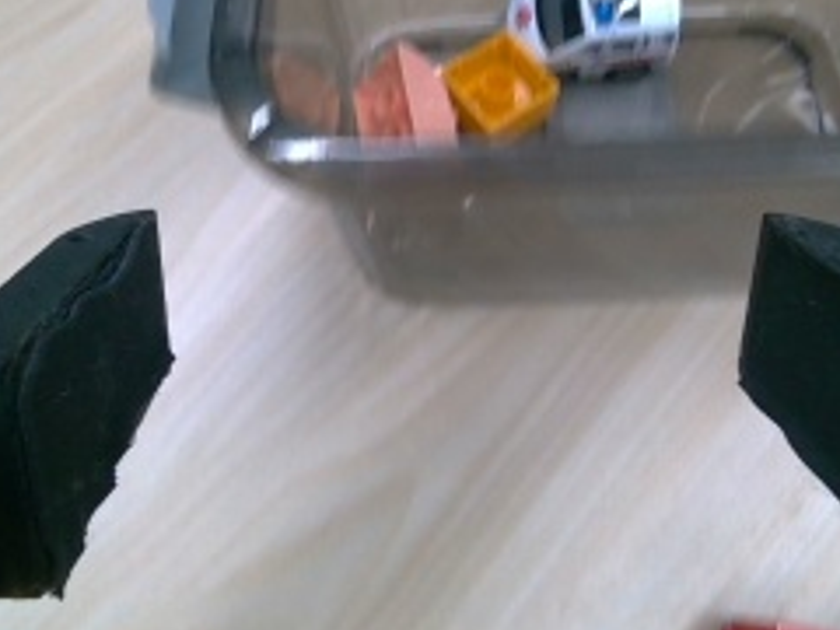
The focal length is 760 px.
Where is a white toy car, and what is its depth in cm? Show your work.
Pixel: (596, 1)
Endpoints: (508, 23), (679, 9)
Apparent size = sqrt((679 - 508)^2 + (23 - 9)^2) = 172 px
Physical size ≈ 6.1 cm
Depth = focal length * physical size / apparent size = 760 * 6.1 / 172 = 27.0 cm
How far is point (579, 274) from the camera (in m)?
0.25
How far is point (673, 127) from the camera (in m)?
0.30
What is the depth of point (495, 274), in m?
0.24
